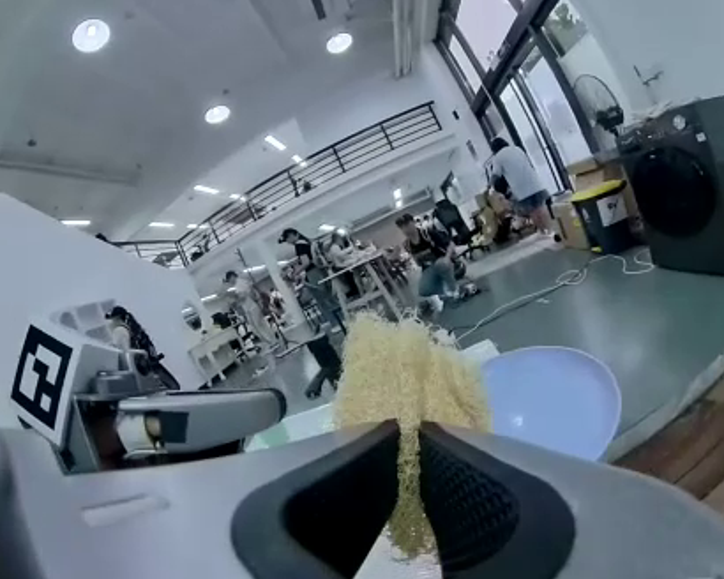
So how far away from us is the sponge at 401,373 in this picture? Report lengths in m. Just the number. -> 0.10
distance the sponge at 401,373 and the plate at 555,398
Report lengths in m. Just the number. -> 0.28
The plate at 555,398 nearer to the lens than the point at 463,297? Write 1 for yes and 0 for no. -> 1
